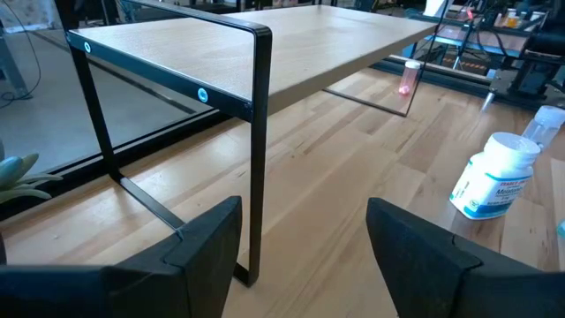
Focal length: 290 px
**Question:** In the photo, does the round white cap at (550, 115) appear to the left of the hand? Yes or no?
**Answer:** No.

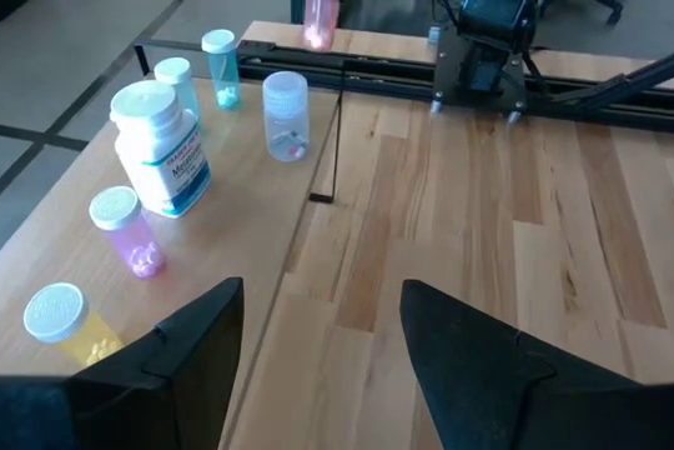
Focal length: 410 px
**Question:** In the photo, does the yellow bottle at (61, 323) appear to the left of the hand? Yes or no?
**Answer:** Yes.

